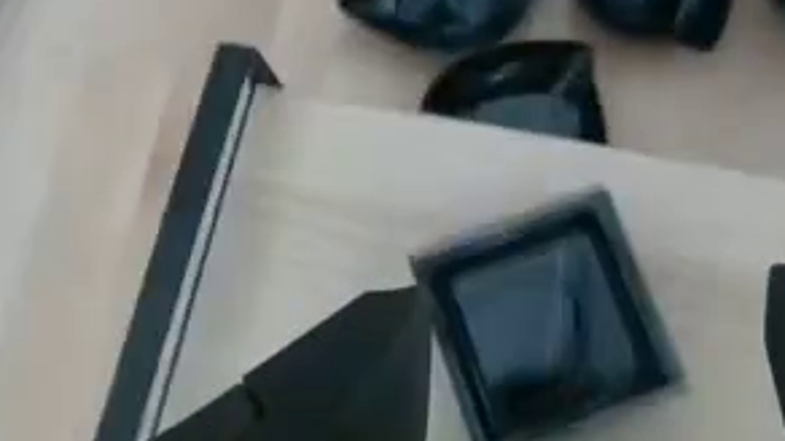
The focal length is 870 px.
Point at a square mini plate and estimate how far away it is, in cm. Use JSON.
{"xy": [544, 321], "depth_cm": 25.2}
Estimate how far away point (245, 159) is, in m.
0.29
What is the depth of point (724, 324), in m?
0.27
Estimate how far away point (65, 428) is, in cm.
40.6
